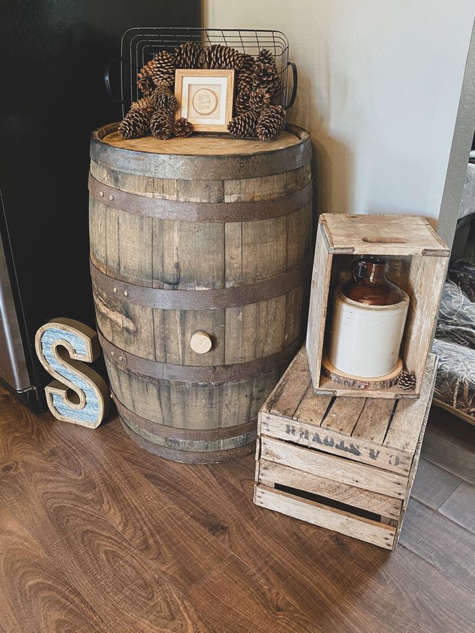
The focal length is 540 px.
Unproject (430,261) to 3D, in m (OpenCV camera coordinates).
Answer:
(0.46, -0.13, 1.29)

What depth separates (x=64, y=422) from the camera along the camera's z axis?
5.79ft

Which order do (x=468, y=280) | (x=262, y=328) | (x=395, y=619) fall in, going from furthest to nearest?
(x=468, y=280), (x=262, y=328), (x=395, y=619)

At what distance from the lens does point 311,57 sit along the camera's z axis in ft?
4.97

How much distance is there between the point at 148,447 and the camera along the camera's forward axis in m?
1.63

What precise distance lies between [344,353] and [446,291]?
990 mm

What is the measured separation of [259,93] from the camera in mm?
1437

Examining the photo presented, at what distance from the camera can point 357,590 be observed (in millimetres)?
1246

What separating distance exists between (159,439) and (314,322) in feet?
1.88

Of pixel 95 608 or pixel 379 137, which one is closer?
pixel 95 608

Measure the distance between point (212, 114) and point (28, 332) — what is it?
0.86 metres

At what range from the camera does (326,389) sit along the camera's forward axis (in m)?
1.36

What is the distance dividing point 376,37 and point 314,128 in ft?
0.98

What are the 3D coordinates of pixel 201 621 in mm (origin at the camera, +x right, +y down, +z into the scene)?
(-79, 665, 1185)

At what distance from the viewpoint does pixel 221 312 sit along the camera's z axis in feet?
4.46

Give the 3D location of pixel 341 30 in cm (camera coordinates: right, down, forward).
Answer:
(27, -75, 142)

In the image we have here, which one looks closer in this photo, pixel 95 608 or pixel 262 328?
pixel 95 608

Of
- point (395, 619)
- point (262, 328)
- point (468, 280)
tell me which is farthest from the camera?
point (468, 280)

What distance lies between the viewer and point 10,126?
1.45m

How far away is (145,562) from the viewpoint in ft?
4.29

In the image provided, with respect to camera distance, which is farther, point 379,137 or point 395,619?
point 379,137

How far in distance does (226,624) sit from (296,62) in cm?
146

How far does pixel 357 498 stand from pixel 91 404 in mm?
865
